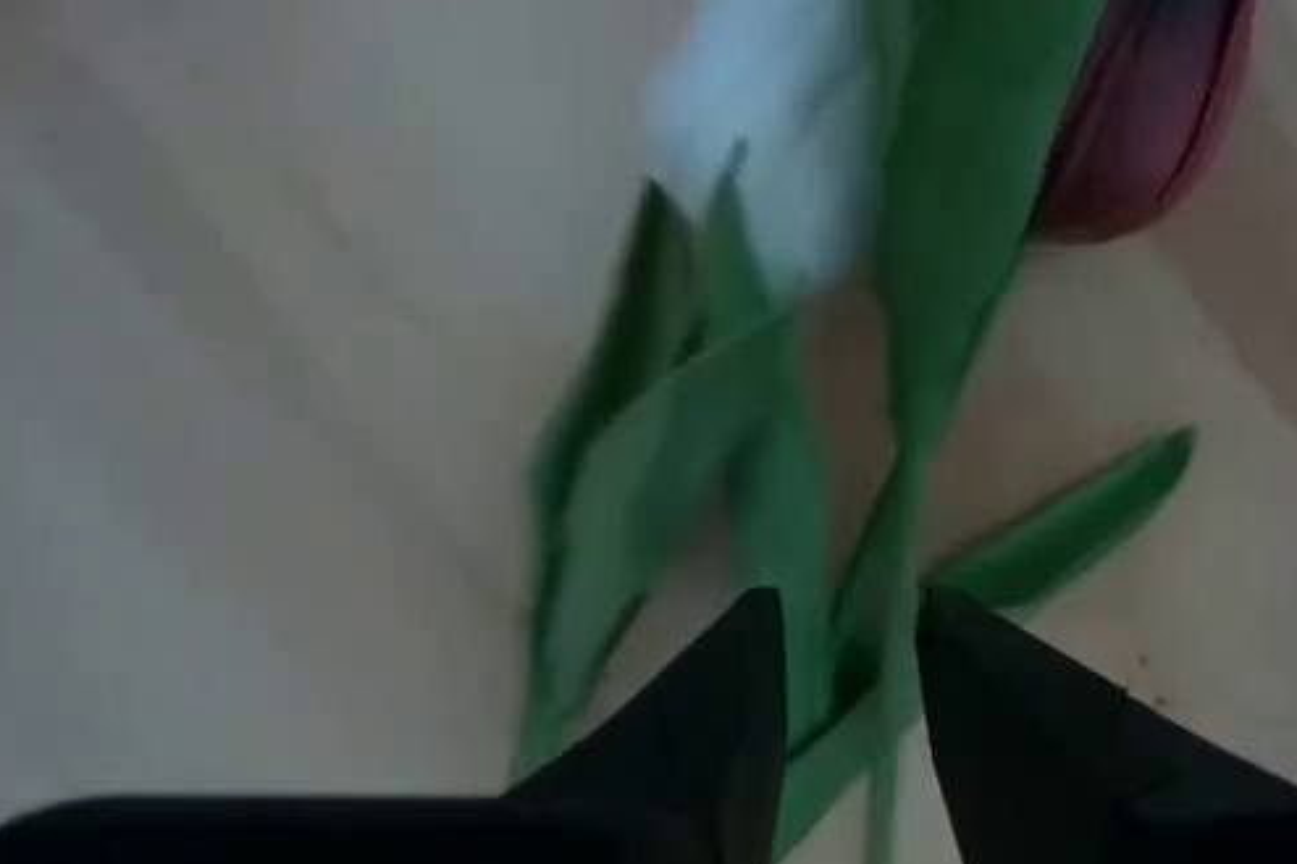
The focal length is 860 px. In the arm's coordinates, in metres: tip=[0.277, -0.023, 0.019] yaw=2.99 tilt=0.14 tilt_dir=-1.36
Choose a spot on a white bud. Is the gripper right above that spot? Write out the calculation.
White bud: at (760, 119)
Going straight down, the gripper lands at: (856, 564)
Offset right in the image: about -0.012 m
Offset up in the image: about 0.061 m
Image right, in the arm's axes = (cos(yaw), sin(yaw)) = (cos(2.99), sin(2.99)) = (-0.989, 0.151)
Image up, in the arm's axes = (-sin(yaw), cos(yaw)) = (-0.151, -0.989)
Move = offset right * image right + offset up * image up = -0.012 * (-0.989, 0.151) + 0.061 * (-0.151, -0.989) = (0.003, -0.062) m
New position = tip + move = (0.277, -0.023) + (0.003, -0.062) = (0.280, -0.085) m
Distance to move = sqrt(0.003^2 + (-0.062)^2) = 0.062 m
Lined up (within 0.02 m)? 0.062 >= 0.02, so no
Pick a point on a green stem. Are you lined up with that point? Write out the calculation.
Green stem: at (899, 568)
Going straight down, the gripper lands at: (856, 564)
Offset right in the image: about 0.007 m
Offset up in the image: about 0.000 m
Image right, in the arm's axes = (cos(yaw), sin(yaw)) = (cos(2.99), sin(2.99)) = (-0.989, 0.151)
Image up, in the arm's axes = (-sin(yaw), cos(yaw)) = (-0.151, -0.989)
Move = offset right * image right + offset up * image up = 0.007 * (-0.989, 0.151) + 0.000 * (-0.151, -0.989) = (-0.007, 0.001) m
New position = tip + move = (0.277, -0.023) + (-0.007, 0.001) = (0.270, -0.022) m
Distance to move = sqrt((-0.007)^2 + 0.001^2) = 0.007 m
Lined up (within 0.02 m)? 0.007 < 0.02, so yes
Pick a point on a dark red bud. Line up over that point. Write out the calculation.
Dark red bud: at (1146, 106)
Going straight down, the gripper lands at: (856, 564)
Offset right in the image: about 0.033 m
Offset up in the image: about 0.063 m
Image right, in the arm's axes = (cos(yaw), sin(yaw)) = (cos(2.99), sin(2.99)) = (-0.989, 0.151)
Image up, in the arm's axes = (-sin(yaw), cos(yaw)) = (-0.151, -0.989)
Move = offset right * image right + offset up * image up = 0.033 * (-0.989, 0.151) + 0.063 * (-0.151, -0.989) = (-0.042, -0.057) m
New position = tip + move = (0.277, -0.023) + (-0.042, -0.057) = (0.235, -0.080) m
Distance to move = sqrt((-0.042)^2 + (-0.057)^2) = 0.071 m
Lined up before the move (within 0.02 m)? 0.071 >= 0.02, so no
